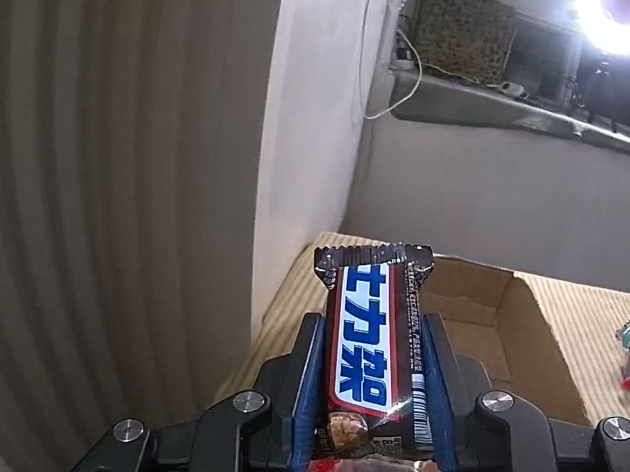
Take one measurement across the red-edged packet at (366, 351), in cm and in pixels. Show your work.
Real size: about 2.6 cm
Endpoints: (326, 351), (421, 351)
Size in the image = 421 - 326 = 95 px
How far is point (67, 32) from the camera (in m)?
0.18
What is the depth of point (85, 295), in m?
0.26
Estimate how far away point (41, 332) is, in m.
0.21
